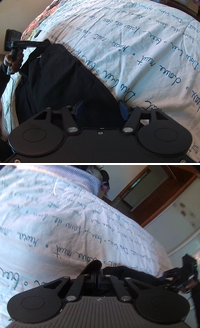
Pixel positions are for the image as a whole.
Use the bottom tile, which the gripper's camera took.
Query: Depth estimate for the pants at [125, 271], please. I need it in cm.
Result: From the lens, the pants at [125, 271] is about 20.7 cm away.
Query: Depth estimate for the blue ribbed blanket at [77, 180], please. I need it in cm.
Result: From the lens, the blue ribbed blanket at [77, 180] is about 54.1 cm away.
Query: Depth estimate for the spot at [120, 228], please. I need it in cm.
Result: From the lens, the spot at [120, 228] is about 35.2 cm away.
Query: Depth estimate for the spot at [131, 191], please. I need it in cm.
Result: From the lens, the spot at [131, 191] is about 334.6 cm away.
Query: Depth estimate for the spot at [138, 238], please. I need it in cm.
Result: From the lens, the spot at [138, 238] is about 42.2 cm away.
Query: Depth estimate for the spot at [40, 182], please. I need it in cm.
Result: From the lens, the spot at [40, 182] is about 22.5 cm away.
